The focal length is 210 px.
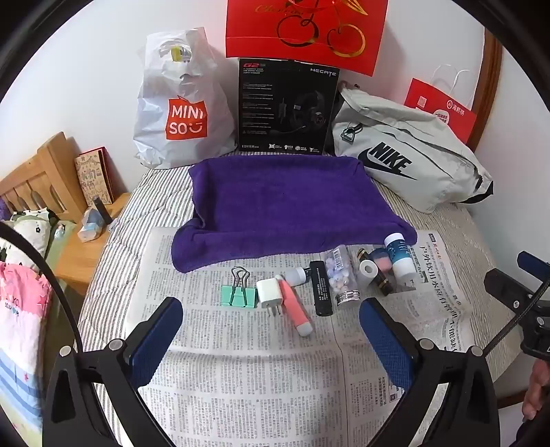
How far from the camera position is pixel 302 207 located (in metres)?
0.366

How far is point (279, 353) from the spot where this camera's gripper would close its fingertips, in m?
0.127

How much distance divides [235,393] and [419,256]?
0.359 m

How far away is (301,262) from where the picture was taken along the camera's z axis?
302mm

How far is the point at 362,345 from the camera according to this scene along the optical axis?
0.707 ft

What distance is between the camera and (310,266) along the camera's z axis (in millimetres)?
288

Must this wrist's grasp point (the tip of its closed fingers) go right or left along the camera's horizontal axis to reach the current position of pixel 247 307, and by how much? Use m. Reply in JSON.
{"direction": "left", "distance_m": 0.030}

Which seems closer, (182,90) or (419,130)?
(182,90)

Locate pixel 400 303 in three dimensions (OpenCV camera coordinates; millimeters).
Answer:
(191, 95, 262)

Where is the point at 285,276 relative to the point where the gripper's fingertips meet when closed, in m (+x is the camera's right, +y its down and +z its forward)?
(0.018, 0.014, 0.143)

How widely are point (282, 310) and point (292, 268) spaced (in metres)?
0.065

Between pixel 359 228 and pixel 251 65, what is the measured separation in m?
0.374

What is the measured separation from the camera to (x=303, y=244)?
30.0cm

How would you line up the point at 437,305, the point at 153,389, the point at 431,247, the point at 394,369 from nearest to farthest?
the point at 394,369 → the point at 153,389 → the point at 437,305 → the point at 431,247

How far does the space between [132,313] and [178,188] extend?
0.860ft

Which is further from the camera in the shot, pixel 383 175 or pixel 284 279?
pixel 383 175

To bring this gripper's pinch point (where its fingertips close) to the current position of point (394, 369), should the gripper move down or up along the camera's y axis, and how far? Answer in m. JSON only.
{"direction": "down", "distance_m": 0.019}

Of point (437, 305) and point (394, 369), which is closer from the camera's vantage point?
point (394, 369)

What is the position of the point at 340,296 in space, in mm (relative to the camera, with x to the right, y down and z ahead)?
(86, 71, 248)

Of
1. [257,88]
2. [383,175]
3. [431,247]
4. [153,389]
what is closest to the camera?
[153,389]

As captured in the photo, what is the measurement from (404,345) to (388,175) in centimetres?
43.8

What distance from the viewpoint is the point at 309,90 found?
364 mm

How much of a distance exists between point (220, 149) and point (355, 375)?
1.628ft

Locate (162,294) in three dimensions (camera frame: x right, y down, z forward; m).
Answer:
(-0.148, 0.075, 0.252)

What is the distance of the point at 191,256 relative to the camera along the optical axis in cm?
27.1

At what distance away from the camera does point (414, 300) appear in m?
0.264

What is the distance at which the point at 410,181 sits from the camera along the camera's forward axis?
0.372 m
